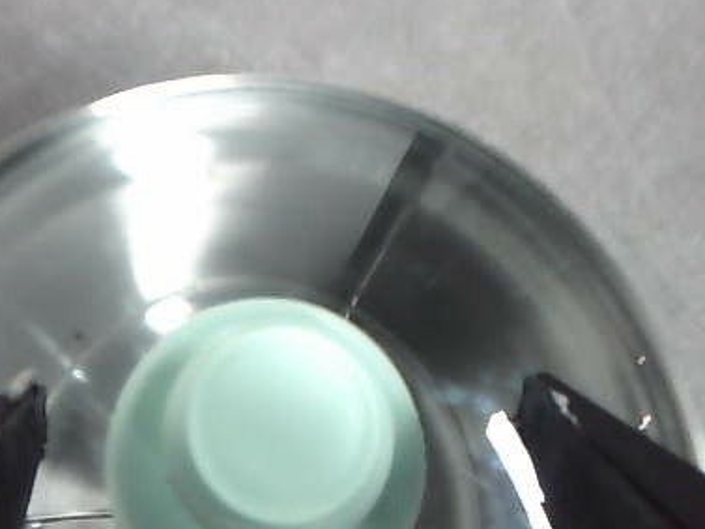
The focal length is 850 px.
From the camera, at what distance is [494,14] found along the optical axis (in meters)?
0.37

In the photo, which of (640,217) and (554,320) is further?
(640,217)

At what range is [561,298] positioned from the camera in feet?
0.61

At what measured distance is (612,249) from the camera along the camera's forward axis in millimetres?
341

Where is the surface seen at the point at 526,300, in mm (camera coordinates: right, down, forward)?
(38, 8, 190)

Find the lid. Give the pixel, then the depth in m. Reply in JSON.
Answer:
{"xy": [268, 455], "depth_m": 0.109}

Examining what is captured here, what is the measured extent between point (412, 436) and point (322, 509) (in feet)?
0.08

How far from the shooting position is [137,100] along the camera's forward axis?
166 mm

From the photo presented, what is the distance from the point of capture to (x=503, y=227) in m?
0.19

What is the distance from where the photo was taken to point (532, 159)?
350mm

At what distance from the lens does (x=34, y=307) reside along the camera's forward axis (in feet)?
0.56

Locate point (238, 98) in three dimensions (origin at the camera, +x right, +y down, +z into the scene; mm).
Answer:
(-24, -35, 174)

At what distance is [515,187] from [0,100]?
226 millimetres

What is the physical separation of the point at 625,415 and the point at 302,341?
8.3 centimetres

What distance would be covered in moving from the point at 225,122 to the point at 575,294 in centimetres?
8.2

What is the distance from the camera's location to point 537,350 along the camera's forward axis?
0.620 feet

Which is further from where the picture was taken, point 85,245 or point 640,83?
point 640,83

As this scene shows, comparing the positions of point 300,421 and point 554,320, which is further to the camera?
point 554,320
